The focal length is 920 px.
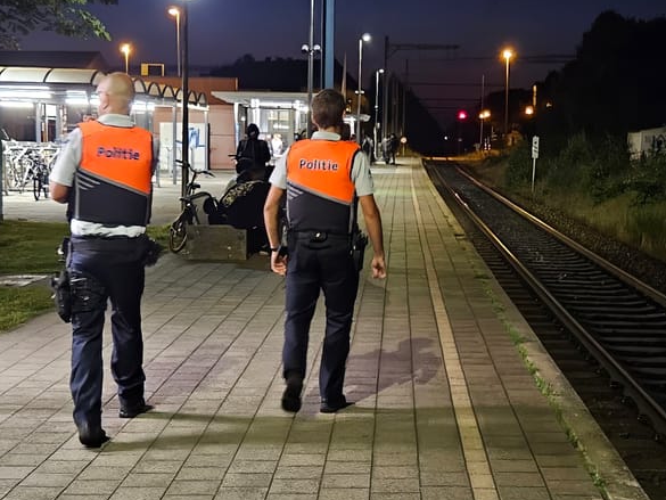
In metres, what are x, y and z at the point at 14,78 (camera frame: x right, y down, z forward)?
(-8.51, -4.61, 25.00)

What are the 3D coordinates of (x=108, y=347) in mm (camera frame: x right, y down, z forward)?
(-1946, 851, 8123)

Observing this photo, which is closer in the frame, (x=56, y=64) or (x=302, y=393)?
(x=302, y=393)

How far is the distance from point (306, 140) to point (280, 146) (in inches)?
1157

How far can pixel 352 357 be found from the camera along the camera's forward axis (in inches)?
318

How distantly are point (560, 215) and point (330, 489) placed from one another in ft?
75.2

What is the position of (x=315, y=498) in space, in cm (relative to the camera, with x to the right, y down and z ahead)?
(-9, 129, 483)

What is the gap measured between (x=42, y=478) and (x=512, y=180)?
38.7 m

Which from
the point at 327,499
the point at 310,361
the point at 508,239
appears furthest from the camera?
the point at 508,239

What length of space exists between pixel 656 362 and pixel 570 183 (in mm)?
24381

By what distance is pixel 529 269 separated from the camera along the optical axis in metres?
14.8

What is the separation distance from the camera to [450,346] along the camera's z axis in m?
8.48

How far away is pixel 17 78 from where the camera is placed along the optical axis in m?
25.1

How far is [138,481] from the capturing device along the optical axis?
16.6 feet

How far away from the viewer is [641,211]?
22.0 metres

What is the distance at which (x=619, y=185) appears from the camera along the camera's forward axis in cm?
2609

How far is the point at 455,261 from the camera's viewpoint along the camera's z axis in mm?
15062

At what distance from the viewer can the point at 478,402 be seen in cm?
659

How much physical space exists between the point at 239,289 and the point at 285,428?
5.84m

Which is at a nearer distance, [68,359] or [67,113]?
[68,359]

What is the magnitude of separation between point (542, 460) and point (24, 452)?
3.04 meters

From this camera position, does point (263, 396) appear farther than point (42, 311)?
No

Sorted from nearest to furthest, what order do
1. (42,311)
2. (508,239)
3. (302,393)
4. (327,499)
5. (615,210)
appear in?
(327,499) → (302,393) → (42,311) → (508,239) → (615,210)
